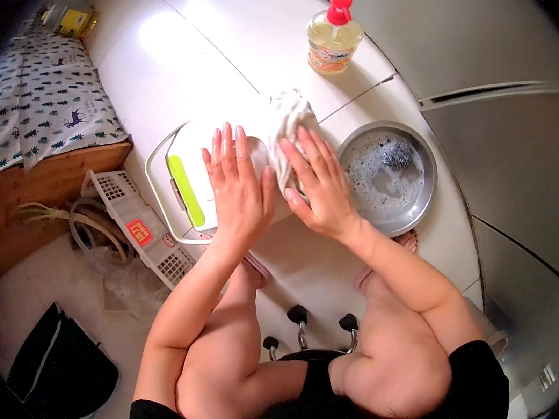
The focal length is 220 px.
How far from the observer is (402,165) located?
0.437m

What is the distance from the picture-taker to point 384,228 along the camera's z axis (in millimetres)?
509

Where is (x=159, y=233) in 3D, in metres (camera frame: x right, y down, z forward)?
(-0.366, 0.070, 0.582)

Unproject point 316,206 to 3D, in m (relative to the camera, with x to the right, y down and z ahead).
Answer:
(0.051, -0.004, 0.296)

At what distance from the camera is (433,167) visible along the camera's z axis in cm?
40.7

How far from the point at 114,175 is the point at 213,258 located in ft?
1.609

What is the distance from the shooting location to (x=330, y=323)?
26.44 inches

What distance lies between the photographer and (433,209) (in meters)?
0.476

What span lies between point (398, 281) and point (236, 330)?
267 mm

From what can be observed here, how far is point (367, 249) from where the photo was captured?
298 millimetres

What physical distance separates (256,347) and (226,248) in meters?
0.176

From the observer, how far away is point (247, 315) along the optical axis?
1.189 ft

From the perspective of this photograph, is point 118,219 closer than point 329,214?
No

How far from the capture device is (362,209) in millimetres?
498

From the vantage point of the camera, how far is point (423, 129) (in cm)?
42.8

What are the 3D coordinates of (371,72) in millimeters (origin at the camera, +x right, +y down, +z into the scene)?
(224, -344, 419)

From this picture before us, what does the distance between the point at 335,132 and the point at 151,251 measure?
1.836 feet

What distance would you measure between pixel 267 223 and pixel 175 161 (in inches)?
8.19

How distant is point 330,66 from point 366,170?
25.2 cm
